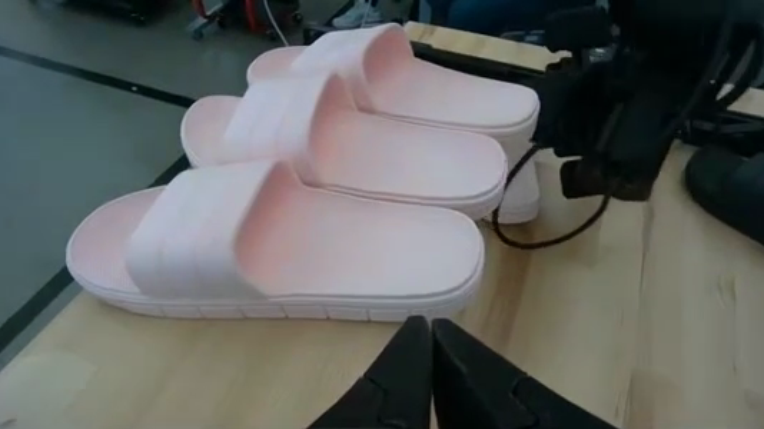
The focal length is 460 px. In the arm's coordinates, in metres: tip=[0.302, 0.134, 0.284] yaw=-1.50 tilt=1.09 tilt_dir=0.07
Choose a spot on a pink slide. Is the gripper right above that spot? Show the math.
Pink slide: pixel (235, 243)
Going straight down, the gripper lands: below the picture
Error right in the picture ≈ -0.090 m
Error up in the picture ≈ 0.113 m
Picture right, in the arm's axes = (cos(yaw), sin(yaw)) = (cos(-1.50), sin(-1.50)) = (0.071, -0.997)
Picture up, in the arm's axes = (-sin(yaw), cos(yaw)) = (0.997, 0.071)
Move = error right × picture right + error up × picture up = -0.090 × (0.071, -0.997) + 0.113 × (0.997, 0.071) = (0.106, 0.098) m
New position = tip + move = (0.302, 0.134) + (0.106, 0.098) = (0.408, 0.232) m
Distance to move = √(0.106² + 0.098²) = 0.144 m
Lined up (within 0.02 m)? 0.144 ≥ 0.02, so no
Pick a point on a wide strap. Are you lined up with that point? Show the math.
Wide strap: pixel (180, 263)
Going straight down, the gripper lands: below the picture
Error right in the picture ≈ -0.120 m
Error up in the picture ≈ 0.105 m
Picture right, in the arm's axes = (cos(yaw), sin(yaw)) = (cos(-1.50), sin(-1.50)) = (0.071, -0.997)
Picture up, in the arm's axes = (-sin(yaw), cos(yaw)) = (0.997, 0.071)
Move = error right × picture right + error up × picture up = -0.120 × (0.071, -0.997) + 0.105 × (0.997, 0.071) = (0.096, 0.127) m
New position = tip + move = (0.302, 0.134) + (0.096, 0.127) = (0.398, 0.261) m
Distance to move = √(0.096² + 0.127²) = 0.159 m
Lined up (within 0.02 m)? 0.159 ≥ 0.02, so no
